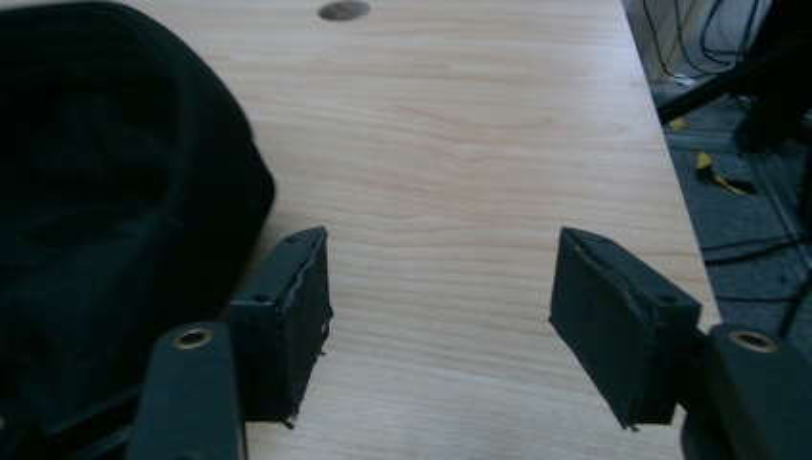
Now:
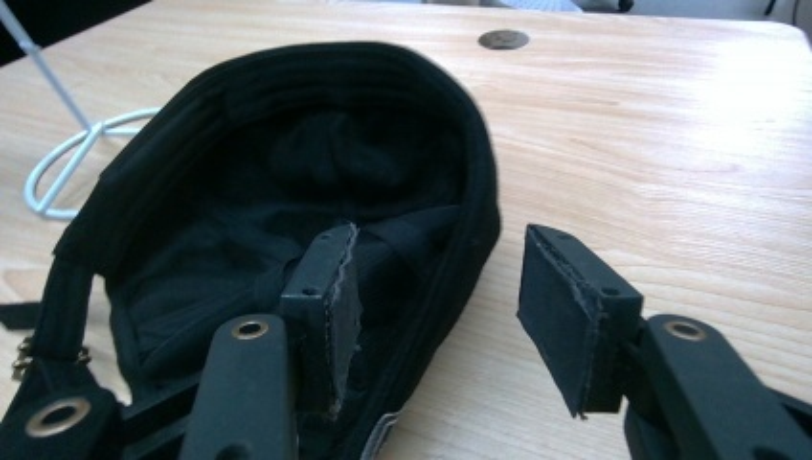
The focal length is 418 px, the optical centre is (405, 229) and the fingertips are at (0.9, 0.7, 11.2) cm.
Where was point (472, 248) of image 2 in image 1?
[173, 231]
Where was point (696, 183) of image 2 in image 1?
[511, 139]
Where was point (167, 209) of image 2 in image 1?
out of view
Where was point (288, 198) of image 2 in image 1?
[67, 201]
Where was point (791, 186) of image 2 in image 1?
[595, 134]
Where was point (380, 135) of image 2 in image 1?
[152, 116]
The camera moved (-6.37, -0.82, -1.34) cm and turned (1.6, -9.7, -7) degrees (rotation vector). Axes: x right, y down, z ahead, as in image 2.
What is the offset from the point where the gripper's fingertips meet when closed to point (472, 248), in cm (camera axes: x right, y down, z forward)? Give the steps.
Match in image 1: (173, 231)
Lens distortion: small
Without the rotation = (173, 231) rotated by (-1.6, 9.7, 7) degrees = (259, 220)
Disparity in x = 259 − 472 = -213 px
Pixels from centre = 259 − 405 = -146 px
Depth = (focal length × move right − pixels from centre × move ahead) ÷ disparity = (418 × (-6.37) − (-146) × (-1.34)) ÷ (-213) = (-2662.66 − 195.64) ÷ (-213) = -2858.3 ÷ (-213) = 13.4 cm
Right of the camera = (x − centre x) × depth ÷ focal length = (472 − 405) × 13.4 ÷ 418 = 2.1 cm
Down from the camera = (y − centre y) × depth ÷ focal length = (248 − 229) × 13.4 ÷ 418 = 0.6 cm
From the fingertips = (right, down, depth) − fingertips = (2.1, 0.6, 13.4) − (0.9, 0.7, 11.2) = (1.2, -0.1, 2.2) cm
Between the fingers? no
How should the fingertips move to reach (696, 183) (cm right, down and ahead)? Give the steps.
Match in image 1: (511, 139)
Lens distortion: small
Without the rotation = (511, 139) rotated by (-1.6, 9.7, 7) degrees = (600, 165)
Disparity in x = 600 − 696 = -96 px
Pixels from centre = 600 − 405 = 195 px
Depth = (focal length × move right − pixels from centre × move ahead) ÷ disparity = (418 × (-6.37) − 195 × (-1.34)) ÷ (-96) = (-2662.66 − (-261.3)) ÷ (-96) = -2401.36 ÷ (-96) = 25.0 cm
Right of the camera ≈ 17.6 cm
Down from the camera ≈ -2.8 cm
From the fingertips = (right, down, depth) − fingertips = (17.6, -2.8, 25.0) − (0.9, 0.7, 11.2) = (16.7, -3.5, 13.8) cm
Between the fingers? no
